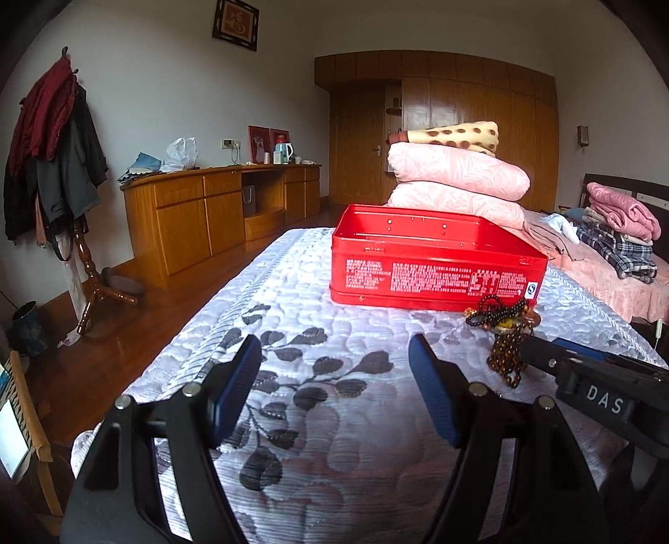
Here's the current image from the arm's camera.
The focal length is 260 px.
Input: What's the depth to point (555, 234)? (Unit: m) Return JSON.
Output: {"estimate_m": 0.75}
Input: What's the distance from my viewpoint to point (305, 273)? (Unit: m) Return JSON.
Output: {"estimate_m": 0.33}
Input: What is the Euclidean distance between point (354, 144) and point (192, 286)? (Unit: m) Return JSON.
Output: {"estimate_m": 3.43}
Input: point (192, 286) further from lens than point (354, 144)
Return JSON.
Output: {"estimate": false}
